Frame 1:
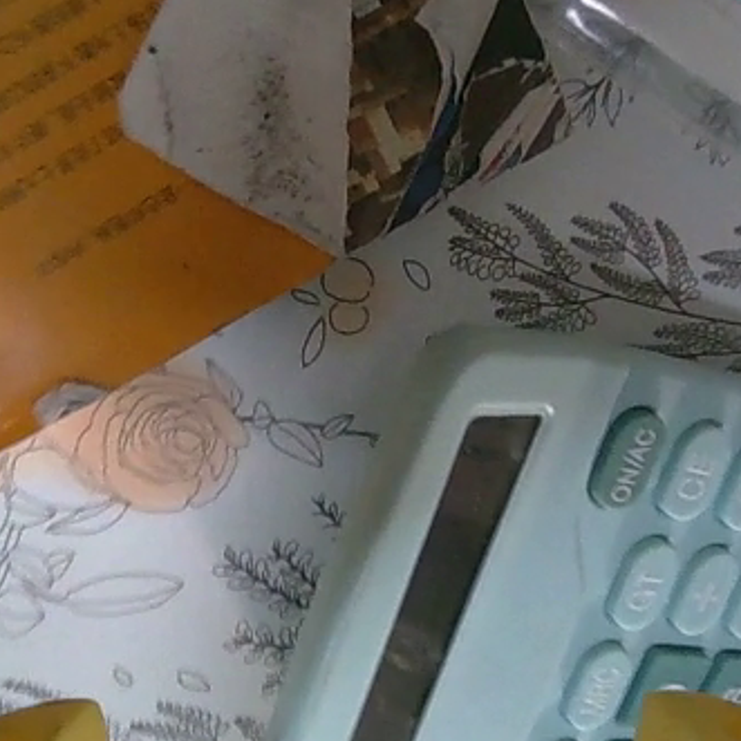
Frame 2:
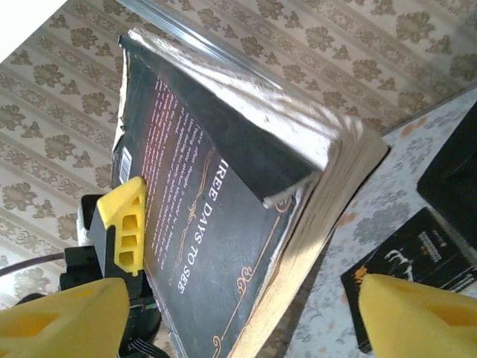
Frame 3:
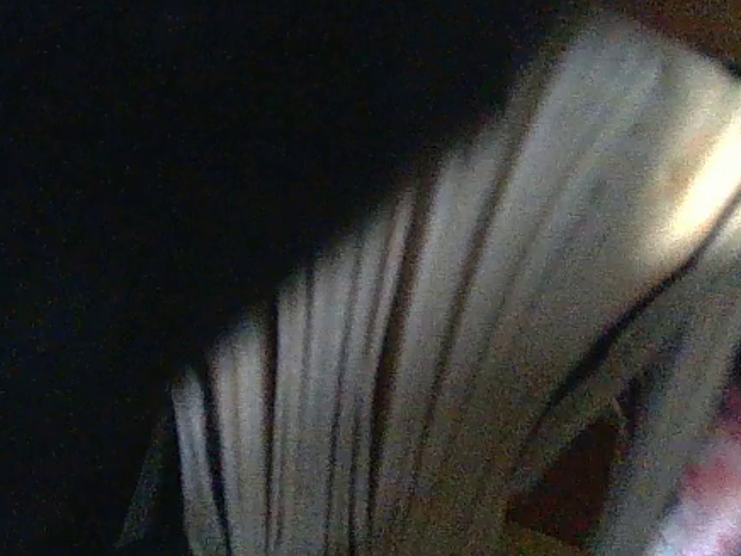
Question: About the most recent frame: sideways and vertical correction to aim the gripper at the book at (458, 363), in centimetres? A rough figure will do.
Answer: Aiming the tool tip at the book at (458, 363) without moving forward requires 1 centimetre to the right and 4 centimetres up.

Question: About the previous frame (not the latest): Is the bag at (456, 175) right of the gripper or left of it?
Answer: Relative to the gripper, the bag at (456, 175) is on the right.

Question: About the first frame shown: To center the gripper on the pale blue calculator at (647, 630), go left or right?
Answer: To grasp the pale blue calculator at (647, 630), the jaws have to slide right.

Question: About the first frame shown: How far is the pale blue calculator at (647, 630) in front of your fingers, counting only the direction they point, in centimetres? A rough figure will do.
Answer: The fingertips would come level with the pale blue calculator at (647, 630) after a forward move of 6 centimetres.

